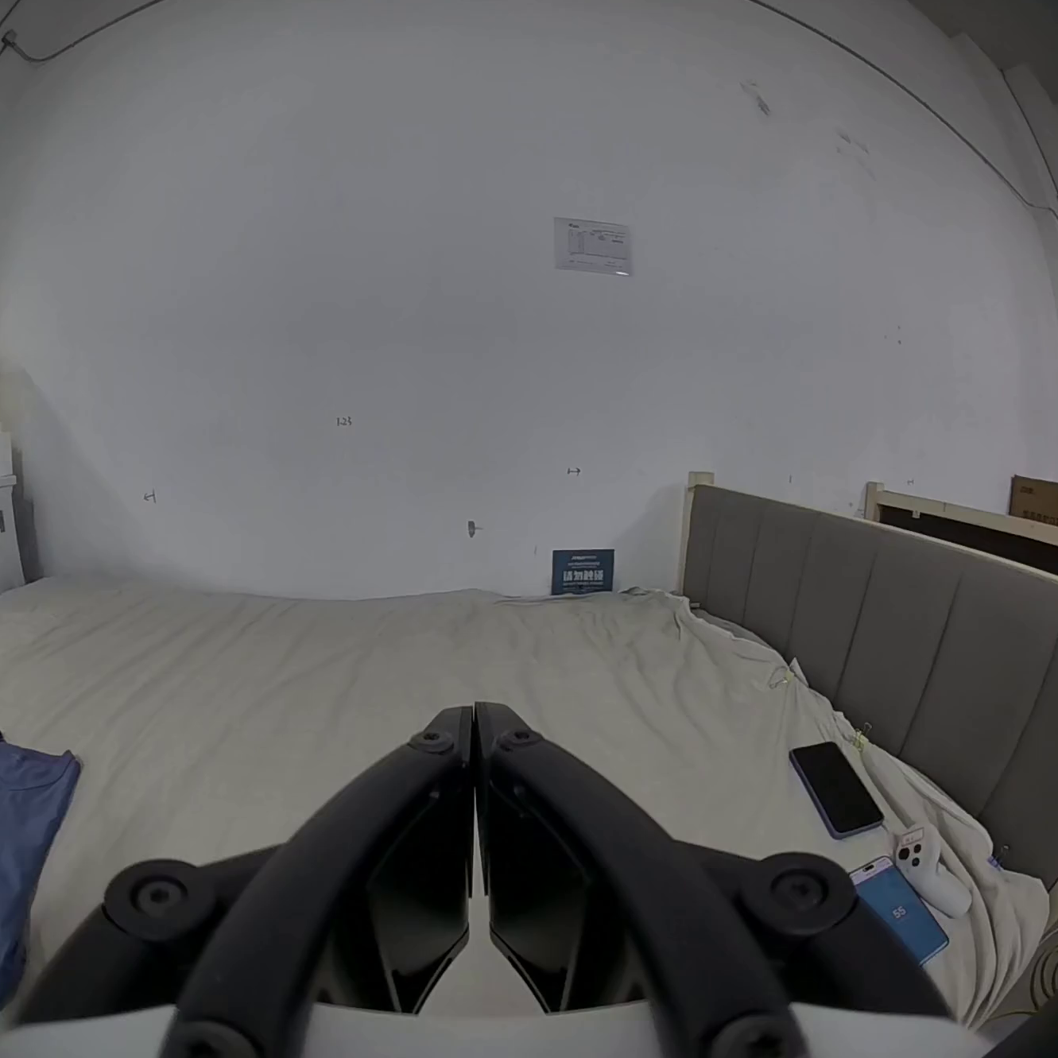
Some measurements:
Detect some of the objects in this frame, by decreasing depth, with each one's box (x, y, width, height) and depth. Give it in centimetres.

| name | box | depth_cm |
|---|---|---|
| dark blue box | [551, 549, 63, 46] | 123.9 |
| white paper sign | [554, 217, 78, 59] | 109.3 |

